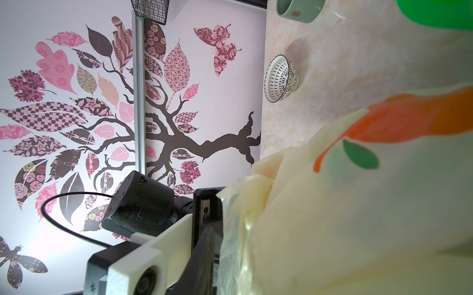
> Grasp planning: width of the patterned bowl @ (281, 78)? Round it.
11 centimetres
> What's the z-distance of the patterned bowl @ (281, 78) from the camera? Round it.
49 centimetres
